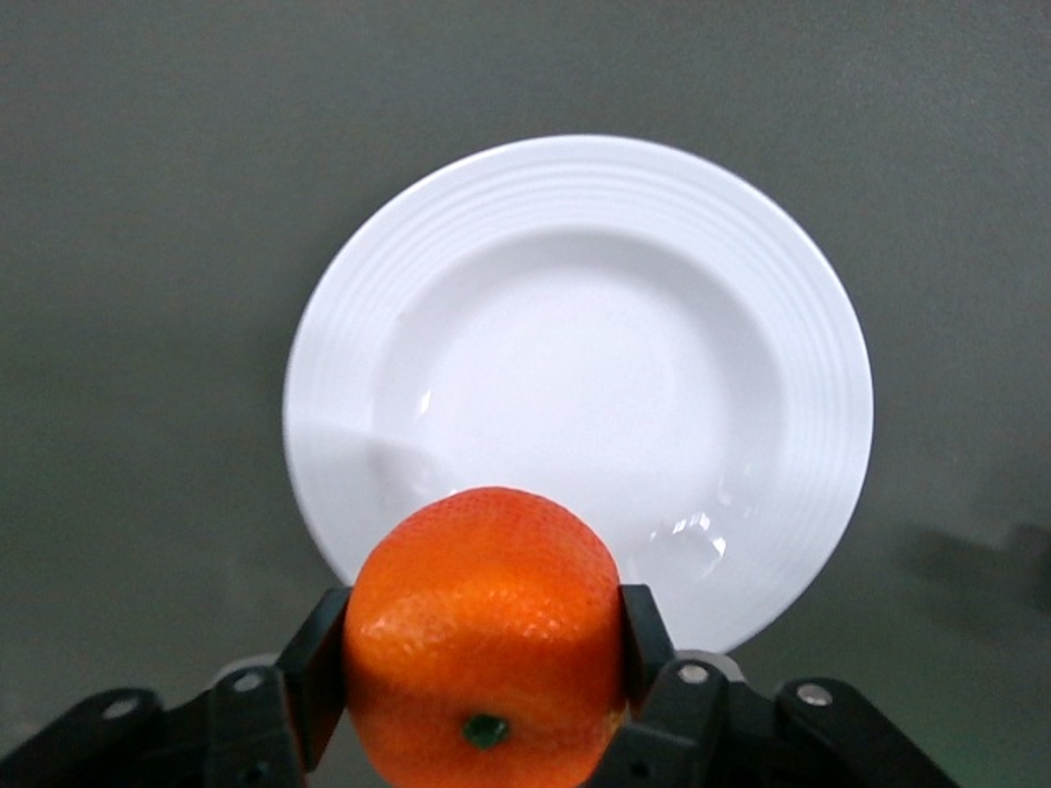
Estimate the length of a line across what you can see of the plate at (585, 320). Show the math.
Real size ≈ 21.2 cm
Opposite edges: (301, 324), (870, 434)
Size in pixels = √((870 − 301)² + (434 − 324)²) = 580 px
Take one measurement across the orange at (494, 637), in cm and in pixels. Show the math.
Real size ≈ 6.0 cm
Opposite edges: (344, 637), (619, 637)
Size in pixels = 619 − 344 = 275 px
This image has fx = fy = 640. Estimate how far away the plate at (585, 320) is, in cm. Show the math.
Depth = focal length × real size / size in pixels = 640 × 21.2 / 580 = 23.4 cm
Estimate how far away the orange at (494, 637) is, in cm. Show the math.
Depth = focal length × real size / size in pixels = 640 × 6.0 / 275 = 14.0 cm
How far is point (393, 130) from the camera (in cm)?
24.1
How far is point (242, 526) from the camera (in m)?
0.29
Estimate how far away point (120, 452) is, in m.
0.28
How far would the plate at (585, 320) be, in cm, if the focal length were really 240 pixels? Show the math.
Depth = focal length × real size / size in pixels = 240 × 21.2 / 580 = 8.8 cm
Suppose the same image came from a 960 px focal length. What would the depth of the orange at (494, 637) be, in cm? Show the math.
Depth = focal length × real size / size in pixels = 960 × 6.0 / 275 = 20.9 cm
